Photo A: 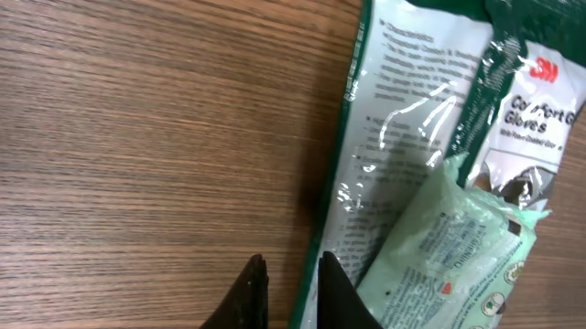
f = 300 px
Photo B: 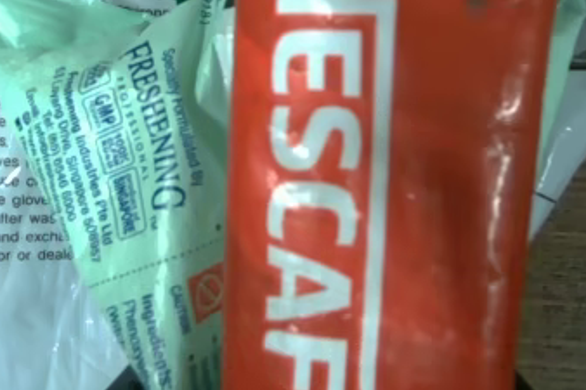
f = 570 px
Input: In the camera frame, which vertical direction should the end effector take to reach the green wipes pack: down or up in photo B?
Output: up
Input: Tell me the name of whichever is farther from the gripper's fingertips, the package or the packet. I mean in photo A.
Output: the packet
